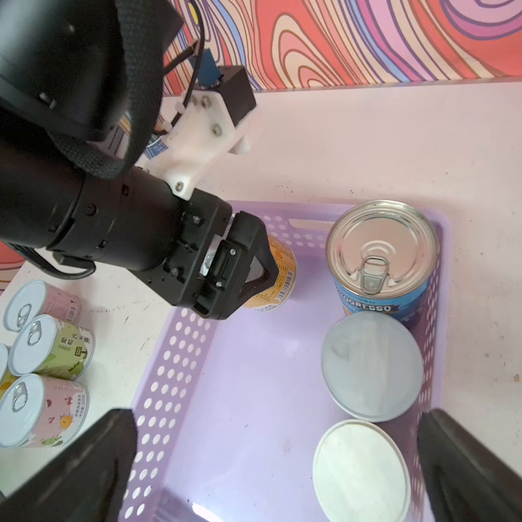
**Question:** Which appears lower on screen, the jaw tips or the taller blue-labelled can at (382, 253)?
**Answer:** The jaw tips

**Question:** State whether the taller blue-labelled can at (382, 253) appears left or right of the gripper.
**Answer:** Right

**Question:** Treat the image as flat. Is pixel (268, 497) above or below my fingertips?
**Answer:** Below

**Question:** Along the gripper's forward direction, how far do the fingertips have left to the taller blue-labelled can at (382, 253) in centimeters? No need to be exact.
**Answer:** 15 centimeters

